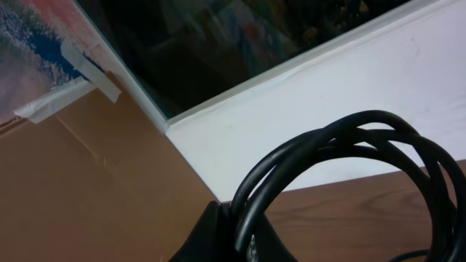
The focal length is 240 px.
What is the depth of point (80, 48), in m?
0.67
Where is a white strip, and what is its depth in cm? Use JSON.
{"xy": [51, 102], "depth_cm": 56.1}
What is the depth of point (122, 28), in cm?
70.2
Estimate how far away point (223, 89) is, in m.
0.71
